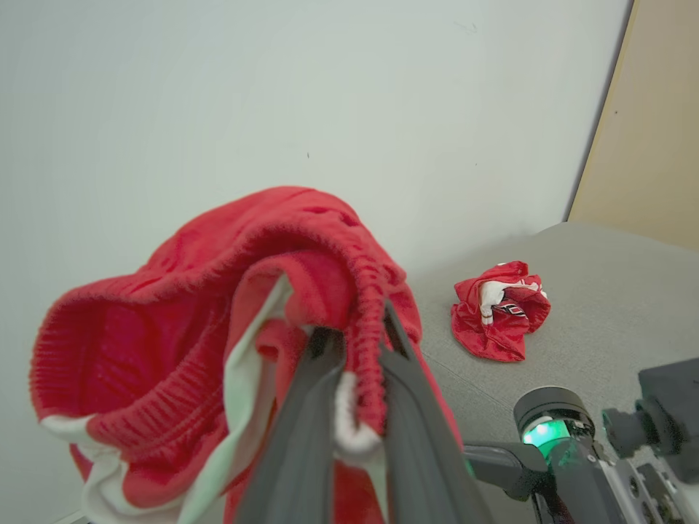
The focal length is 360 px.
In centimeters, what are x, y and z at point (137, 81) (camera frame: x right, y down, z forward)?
(-25.6, -21.8, 42.8)

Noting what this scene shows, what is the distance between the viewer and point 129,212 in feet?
1.530

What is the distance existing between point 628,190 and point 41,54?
5.724 ft

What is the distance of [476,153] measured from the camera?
0.974 metres

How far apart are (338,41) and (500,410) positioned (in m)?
0.624

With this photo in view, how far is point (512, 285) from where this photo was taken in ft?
1.801

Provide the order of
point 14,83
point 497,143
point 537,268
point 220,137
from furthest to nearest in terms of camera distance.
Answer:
point 497,143
point 537,268
point 220,137
point 14,83

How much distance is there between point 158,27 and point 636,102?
1.570 m

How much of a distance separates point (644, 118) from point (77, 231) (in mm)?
1725

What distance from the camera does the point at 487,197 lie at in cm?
109.6

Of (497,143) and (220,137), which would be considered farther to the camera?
(497,143)

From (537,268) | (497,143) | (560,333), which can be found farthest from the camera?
(497,143)

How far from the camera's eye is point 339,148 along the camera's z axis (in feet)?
2.179

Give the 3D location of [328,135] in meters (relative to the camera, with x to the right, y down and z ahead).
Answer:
(-0.038, -0.225, 0.639)

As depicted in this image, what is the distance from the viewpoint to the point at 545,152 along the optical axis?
1.274 meters

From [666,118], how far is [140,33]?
5.310ft

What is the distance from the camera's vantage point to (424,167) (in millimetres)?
844

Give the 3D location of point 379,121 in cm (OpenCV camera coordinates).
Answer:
(6.0, -27.6, 70.8)

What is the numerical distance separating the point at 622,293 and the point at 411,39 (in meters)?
0.654

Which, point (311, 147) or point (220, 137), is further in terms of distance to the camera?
point (311, 147)

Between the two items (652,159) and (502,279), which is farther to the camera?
(652,159)

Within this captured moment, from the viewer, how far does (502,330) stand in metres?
0.558

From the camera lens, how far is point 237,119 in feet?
1.717
